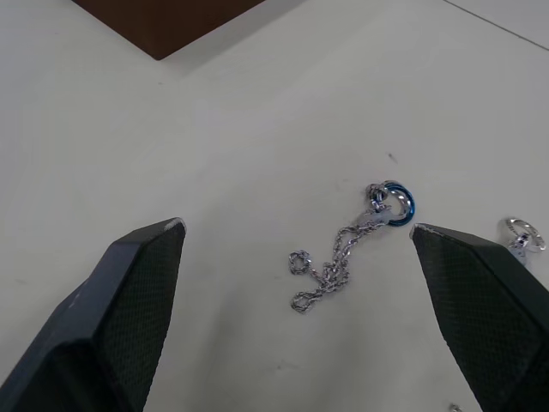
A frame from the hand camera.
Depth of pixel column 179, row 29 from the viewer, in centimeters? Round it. 19 cm
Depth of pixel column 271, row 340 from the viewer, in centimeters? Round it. 12 cm
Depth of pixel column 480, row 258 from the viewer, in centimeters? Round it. 7 cm
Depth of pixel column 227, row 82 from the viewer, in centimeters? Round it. 19 cm
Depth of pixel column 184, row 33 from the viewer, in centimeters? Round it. 20 cm
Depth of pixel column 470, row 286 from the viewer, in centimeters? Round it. 7 cm
